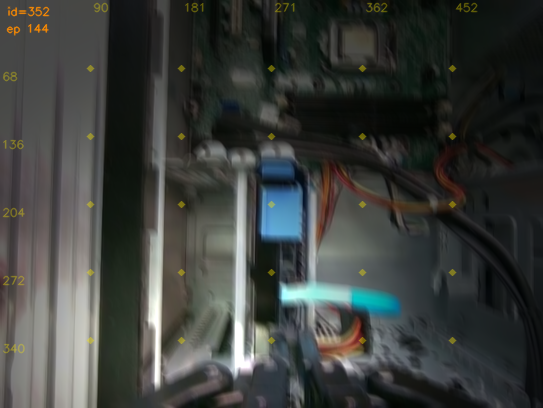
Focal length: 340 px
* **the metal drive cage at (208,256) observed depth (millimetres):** 323
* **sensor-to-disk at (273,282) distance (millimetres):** 176
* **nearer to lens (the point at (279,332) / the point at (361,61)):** point at (279,332)
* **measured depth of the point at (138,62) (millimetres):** 157
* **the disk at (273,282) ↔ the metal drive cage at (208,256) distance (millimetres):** 159
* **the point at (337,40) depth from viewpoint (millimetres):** 316
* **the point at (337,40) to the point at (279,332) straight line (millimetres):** 273
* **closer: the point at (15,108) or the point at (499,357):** point at (499,357)
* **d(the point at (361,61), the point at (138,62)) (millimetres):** 227
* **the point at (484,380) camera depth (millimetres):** 209
